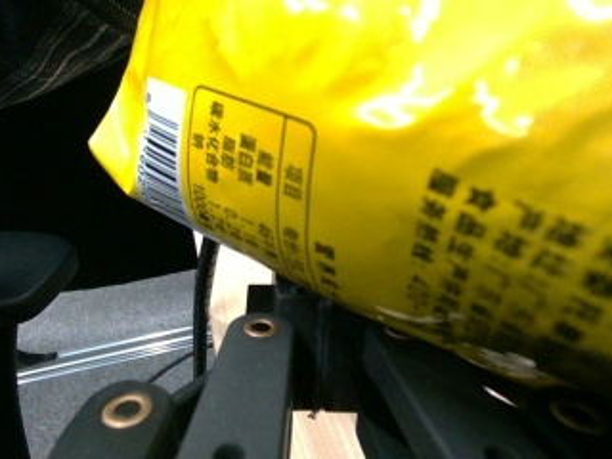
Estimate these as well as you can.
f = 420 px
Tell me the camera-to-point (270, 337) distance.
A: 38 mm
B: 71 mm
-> B
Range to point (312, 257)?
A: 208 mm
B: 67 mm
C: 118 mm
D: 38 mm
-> B
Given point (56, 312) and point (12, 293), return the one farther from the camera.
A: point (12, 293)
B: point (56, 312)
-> B
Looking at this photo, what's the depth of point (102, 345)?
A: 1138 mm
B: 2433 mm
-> A
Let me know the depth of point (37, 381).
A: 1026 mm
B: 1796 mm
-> A
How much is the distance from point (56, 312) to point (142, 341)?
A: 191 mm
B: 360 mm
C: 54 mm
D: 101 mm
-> B
